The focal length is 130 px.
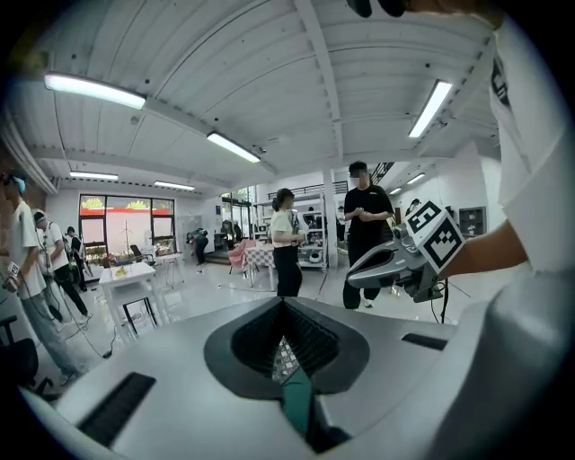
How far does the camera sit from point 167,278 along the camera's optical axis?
9.104 ft

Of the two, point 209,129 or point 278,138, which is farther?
point 278,138

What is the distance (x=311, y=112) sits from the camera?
5.613 ft

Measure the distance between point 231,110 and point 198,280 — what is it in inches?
139.25

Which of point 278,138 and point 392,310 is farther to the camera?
point 278,138

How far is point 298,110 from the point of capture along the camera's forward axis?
1676mm

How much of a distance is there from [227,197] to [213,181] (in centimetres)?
141.8

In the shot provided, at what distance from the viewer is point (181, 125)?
1315mm

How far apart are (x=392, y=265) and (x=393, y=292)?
2384mm

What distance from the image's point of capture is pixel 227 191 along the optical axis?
465.1 centimetres

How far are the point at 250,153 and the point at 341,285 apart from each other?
2.933 m

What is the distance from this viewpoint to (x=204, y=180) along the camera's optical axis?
3671 millimetres

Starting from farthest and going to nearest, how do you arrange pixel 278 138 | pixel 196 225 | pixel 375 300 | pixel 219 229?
pixel 219 229 > pixel 196 225 > pixel 278 138 > pixel 375 300

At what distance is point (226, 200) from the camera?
17.525 ft

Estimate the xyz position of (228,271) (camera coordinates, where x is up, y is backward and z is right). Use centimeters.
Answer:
(-117.5, -352.6, -157.7)

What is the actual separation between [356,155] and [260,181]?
2876 millimetres

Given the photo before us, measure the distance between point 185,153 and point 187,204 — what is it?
2914 millimetres

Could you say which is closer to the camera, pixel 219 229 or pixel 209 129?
pixel 209 129

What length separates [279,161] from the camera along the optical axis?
11.050 feet

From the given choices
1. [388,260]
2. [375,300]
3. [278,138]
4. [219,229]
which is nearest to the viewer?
[388,260]

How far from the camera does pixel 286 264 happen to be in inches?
52.40

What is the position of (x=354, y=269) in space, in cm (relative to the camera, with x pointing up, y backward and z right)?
(-7.3, -22.6, 12.5)

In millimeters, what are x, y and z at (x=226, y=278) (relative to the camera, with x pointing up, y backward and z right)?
(-1188, -3010, -1405)
